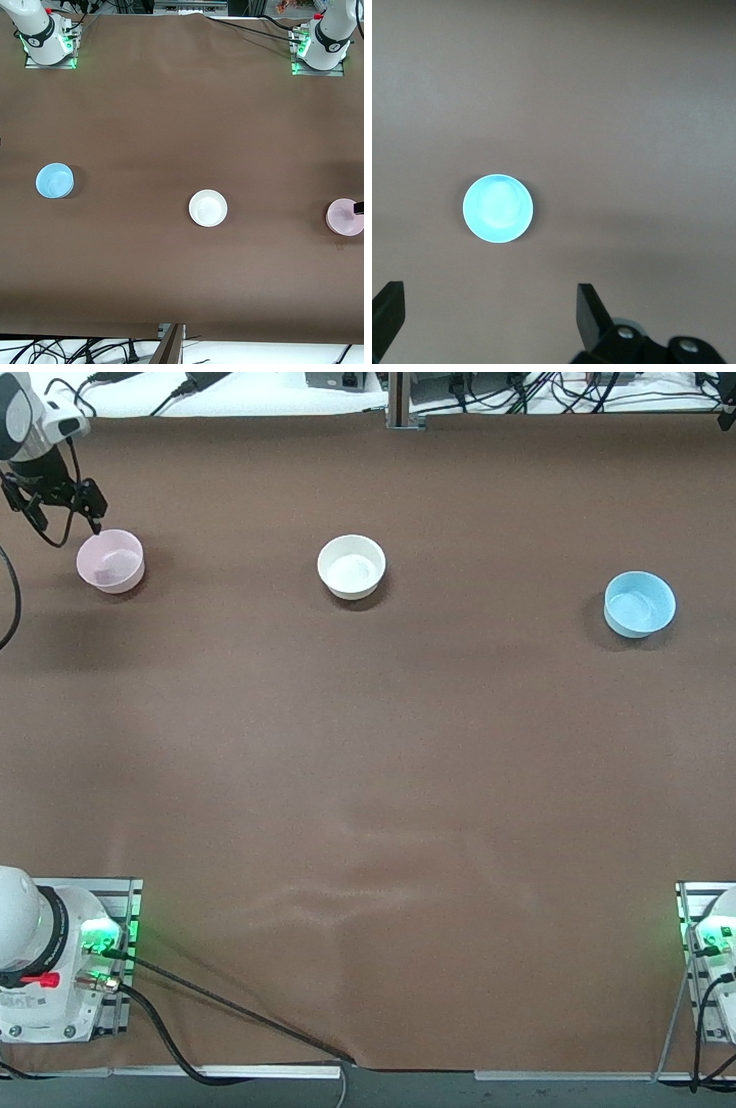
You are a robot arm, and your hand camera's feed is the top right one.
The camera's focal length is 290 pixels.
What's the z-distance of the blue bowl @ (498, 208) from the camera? Roughly 54.1 centimetres
